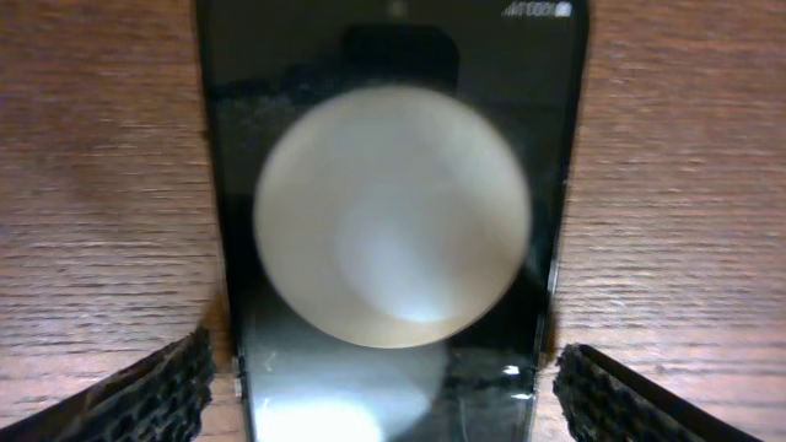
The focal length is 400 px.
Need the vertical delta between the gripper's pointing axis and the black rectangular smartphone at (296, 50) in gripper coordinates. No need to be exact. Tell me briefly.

A correction of 0.07m up.

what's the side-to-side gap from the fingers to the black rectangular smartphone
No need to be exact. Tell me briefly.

0.02m left, approximately.

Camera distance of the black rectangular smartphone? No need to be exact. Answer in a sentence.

It's roughly 0.08m from the lens.

